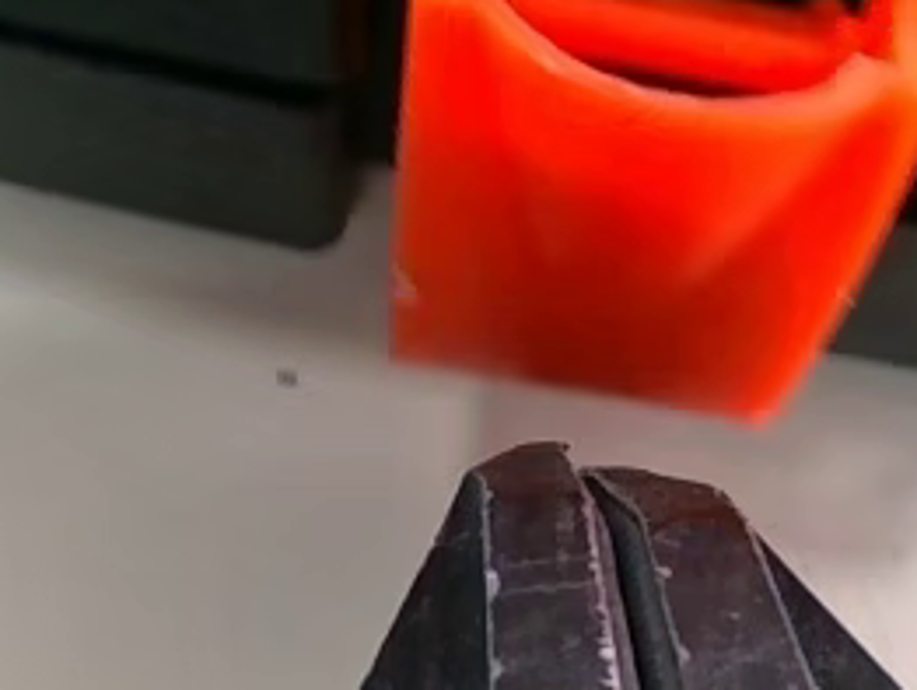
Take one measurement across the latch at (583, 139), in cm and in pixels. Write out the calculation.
Real span ≈ 2.9 cm
Endpoints: (402, 105), (901, 201)
Span in pixels = √((901 - 402)² + (201 - 105)²) = 508 px
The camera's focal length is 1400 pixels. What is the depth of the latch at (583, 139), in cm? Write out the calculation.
Distance = focal length · real span / span in pixels = 1400 · 2.9 / 508 = 8.0 cm
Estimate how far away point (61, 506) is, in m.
0.110
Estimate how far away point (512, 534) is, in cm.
8.2
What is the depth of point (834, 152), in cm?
7.5
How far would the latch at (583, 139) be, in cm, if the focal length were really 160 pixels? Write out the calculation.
Distance = focal length · real span / span in pixels = 160 · 2.9 / 508 = 0.9 cm
